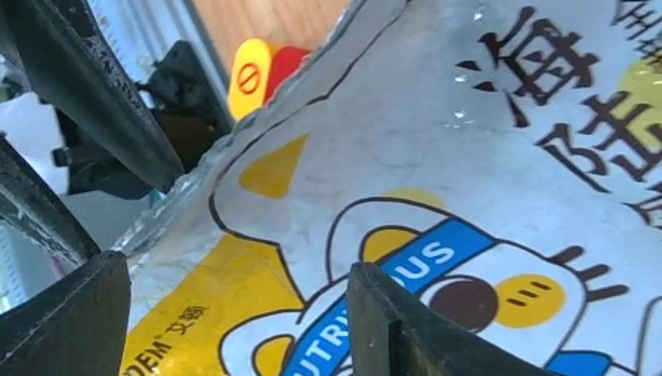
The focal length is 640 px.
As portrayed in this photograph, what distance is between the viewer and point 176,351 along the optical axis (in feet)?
0.699

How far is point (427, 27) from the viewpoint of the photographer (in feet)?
0.484

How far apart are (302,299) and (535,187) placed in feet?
0.269

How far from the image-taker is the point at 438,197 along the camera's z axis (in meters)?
0.183

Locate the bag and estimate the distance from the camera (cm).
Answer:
(557, 179), 16.7 cm

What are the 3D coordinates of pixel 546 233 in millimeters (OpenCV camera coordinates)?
(57, 12, 178)

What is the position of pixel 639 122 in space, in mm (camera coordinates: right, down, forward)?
(70, -15, 153)

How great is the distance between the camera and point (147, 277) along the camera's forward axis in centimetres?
18.7

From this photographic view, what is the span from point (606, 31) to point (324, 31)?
34.1 centimetres

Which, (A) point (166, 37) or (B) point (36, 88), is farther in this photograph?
(A) point (166, 37)

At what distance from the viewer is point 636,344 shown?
0.634 feet

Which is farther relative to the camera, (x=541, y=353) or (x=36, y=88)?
(x=541, y=353)

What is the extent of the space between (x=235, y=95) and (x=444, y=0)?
14.19 inches

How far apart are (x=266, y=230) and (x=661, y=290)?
0.355ft

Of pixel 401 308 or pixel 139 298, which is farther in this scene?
pixel 139 298

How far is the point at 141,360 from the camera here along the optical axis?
8.35 inches

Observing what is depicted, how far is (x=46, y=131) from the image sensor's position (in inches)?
16.40

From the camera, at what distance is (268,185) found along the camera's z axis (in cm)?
17.2
